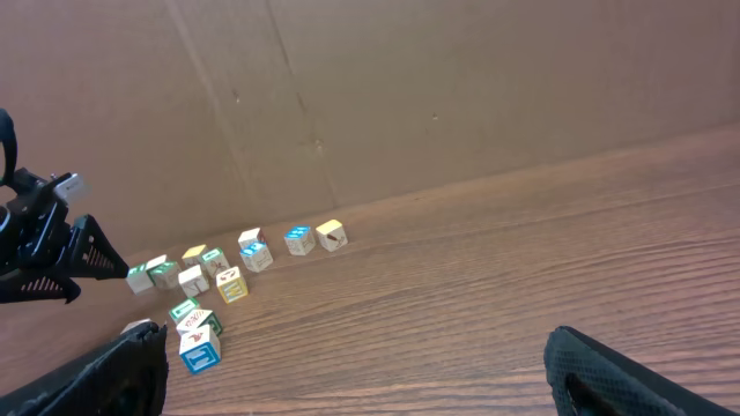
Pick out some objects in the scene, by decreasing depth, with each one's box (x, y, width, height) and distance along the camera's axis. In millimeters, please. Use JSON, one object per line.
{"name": "yellow and white cube", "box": [182, 244, 26, 24], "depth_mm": 572}
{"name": "green and white cube", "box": [149, 261, 33, 28], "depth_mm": 552}
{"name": "green and white cube", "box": [201, 248, 29, 30], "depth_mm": 541}
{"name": "blue and white cube", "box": [284, 225, 32, 30], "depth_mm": 528}
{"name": "blue and white cube", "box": [240, 242, 33, 31], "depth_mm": 524}
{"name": "yellow and white cube", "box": [316, 220, 32, 32], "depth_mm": 518}
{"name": "yellow and white cube", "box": [216, 267, 33, 37], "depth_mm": 474}
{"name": "green and white cube", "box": [169, 297, 31, 28], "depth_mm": 434}
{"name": "green and white cube", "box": [176, 310, 47, 26], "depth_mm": 414}
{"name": "blue and white cube", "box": [179, 325, 42, 49], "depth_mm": 373}

